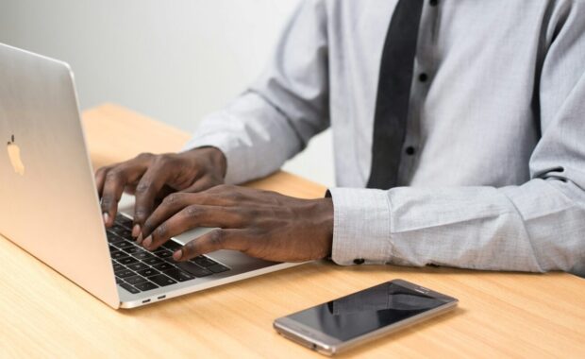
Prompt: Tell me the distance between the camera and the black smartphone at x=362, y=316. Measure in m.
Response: 1.16 m.

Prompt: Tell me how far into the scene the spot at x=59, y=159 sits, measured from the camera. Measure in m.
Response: 1.13 m.

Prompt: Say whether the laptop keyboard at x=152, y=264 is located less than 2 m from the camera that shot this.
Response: Yes.

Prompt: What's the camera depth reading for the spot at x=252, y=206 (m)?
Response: 1.26 m.

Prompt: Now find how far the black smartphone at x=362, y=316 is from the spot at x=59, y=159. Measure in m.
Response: 0.28 m.

